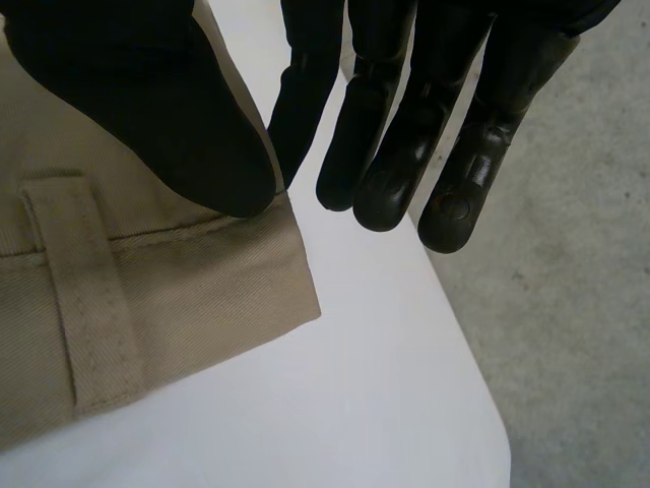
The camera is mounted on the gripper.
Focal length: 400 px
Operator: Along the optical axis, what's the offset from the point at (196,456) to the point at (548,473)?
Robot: 16.2 inches
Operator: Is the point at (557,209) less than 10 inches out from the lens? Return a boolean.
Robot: false
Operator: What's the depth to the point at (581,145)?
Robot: 19.8 inches
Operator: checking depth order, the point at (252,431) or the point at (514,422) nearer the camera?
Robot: the point at (252,431)
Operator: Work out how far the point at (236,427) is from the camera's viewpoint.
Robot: 8.1 inches
